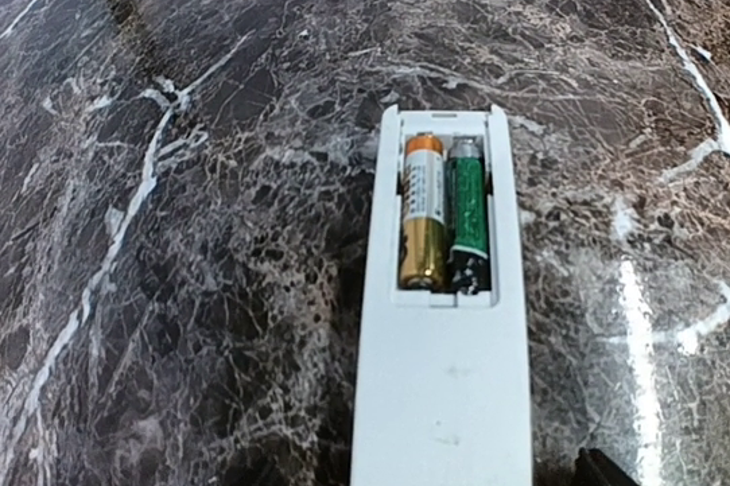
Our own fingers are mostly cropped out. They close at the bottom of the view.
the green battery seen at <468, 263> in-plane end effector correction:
0.008 meters right and 0.039 meters up
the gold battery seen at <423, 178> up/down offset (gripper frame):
0.053 meters up
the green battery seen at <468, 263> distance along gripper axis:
0.030 meters
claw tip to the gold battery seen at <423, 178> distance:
0.072 meters
